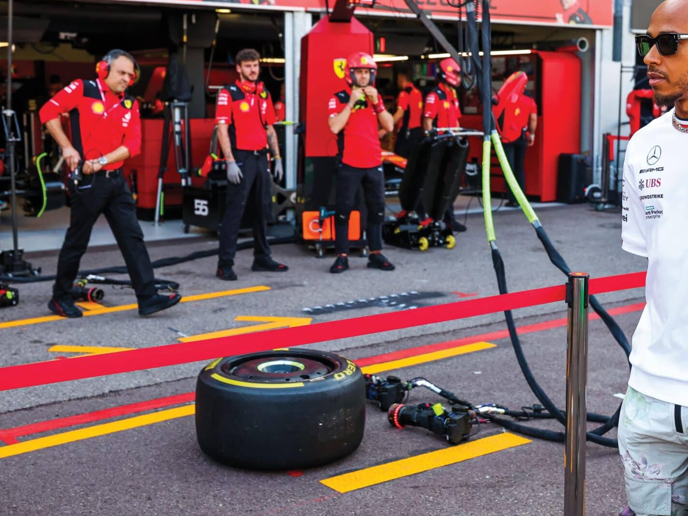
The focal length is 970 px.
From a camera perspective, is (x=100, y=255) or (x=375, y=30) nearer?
(x=100, y=255)

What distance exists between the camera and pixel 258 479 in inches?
173

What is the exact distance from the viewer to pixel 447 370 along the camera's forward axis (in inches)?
243

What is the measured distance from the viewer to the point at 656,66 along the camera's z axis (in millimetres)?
2357

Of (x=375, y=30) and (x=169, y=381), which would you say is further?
(x=375, y=30)

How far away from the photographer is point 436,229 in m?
11.3

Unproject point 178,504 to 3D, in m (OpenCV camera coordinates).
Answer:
(-0.69, 1.03, 4.13)

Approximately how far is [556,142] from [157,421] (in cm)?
1273

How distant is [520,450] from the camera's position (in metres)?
4.73

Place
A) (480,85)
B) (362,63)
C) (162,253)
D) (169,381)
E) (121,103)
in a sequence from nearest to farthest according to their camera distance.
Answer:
1. (480,85)
2. (169,381)
3. (121,103)
4. (362,63)
5. (162,253)

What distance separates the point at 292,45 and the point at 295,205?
2.39 metres

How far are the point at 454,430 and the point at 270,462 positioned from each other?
98cm

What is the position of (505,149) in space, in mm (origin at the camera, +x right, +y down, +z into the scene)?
(2516, -1694, 14902)

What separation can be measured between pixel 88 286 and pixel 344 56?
4362 millimetres

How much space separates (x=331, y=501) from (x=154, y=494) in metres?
0.78

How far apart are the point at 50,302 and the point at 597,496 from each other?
17.3 feet

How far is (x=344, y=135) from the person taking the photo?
982cm

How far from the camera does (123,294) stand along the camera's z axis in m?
8.80

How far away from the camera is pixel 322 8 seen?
1322 centimetres

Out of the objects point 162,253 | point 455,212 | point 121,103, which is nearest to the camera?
point 121,103

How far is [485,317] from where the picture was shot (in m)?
7.75

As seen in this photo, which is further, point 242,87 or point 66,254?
point 242,87

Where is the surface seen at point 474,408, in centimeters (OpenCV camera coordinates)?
(69, 80, 514)
